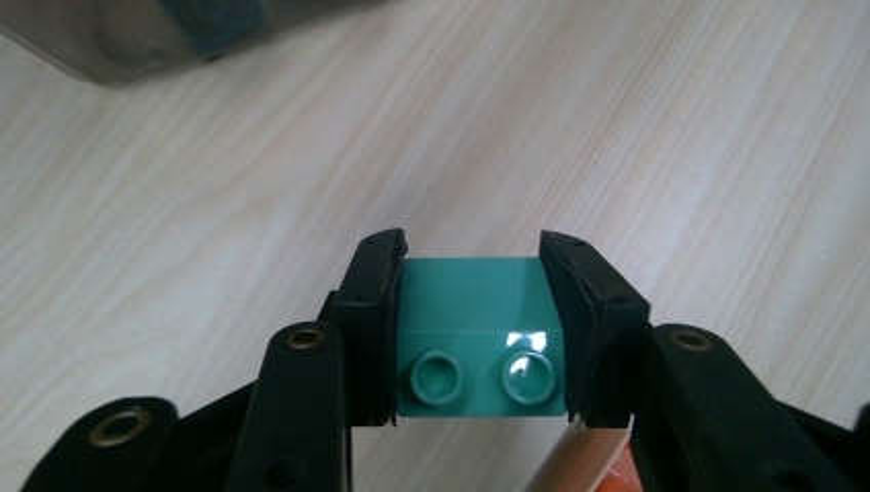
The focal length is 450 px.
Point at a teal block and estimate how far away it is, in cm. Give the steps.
Location: (479, 339)
Opposite edges: (399, 338), (561, 338)
Size in the image = 561 − 399 = 162 px
Real size ≈ 3.1 cm
Distance = focal length × real size ÷ size in the image = 450 × 3.1 ÷ 162 = 8.6 cm
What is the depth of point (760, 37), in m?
0.18
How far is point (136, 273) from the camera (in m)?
0.16
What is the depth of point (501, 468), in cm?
14.0
